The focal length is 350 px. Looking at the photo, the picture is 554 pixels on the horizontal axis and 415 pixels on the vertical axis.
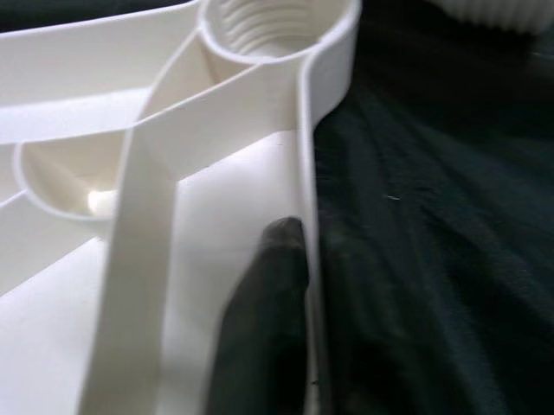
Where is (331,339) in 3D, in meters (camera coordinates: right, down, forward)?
(0.009, 0.025, 0.066)

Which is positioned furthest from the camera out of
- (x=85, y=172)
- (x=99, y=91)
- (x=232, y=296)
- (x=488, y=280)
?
(x=99, y=91)

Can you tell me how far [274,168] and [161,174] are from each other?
0.042 meters

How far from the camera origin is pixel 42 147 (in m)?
0.127

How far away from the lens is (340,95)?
131mm

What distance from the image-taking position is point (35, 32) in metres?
0.173

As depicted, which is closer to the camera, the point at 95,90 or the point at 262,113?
the point at 262,113

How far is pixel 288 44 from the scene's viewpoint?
146 millimetres

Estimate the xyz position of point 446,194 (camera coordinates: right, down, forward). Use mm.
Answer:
(55, -4, 117)

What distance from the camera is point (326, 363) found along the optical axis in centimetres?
6.8

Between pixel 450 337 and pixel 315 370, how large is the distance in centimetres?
4.4

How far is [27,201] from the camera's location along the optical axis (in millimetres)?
116

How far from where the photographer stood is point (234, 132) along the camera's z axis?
5.18 inches

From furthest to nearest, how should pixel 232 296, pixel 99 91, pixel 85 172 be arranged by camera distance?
pixel 99 91, pixel 85 172, pixel 232 296

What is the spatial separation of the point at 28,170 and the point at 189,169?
2.15 inches

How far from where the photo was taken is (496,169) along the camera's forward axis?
0.114 m

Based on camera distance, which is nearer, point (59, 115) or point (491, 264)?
point (491, 264)

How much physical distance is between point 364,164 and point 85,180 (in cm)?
10.4

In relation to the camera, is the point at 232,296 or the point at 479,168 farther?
the point at 479,168

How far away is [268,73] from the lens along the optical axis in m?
0.116

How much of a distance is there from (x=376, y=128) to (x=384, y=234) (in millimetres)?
47

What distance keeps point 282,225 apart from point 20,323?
0.109m

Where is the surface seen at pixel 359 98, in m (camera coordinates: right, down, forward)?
(0.031, -0.043, 0.141)
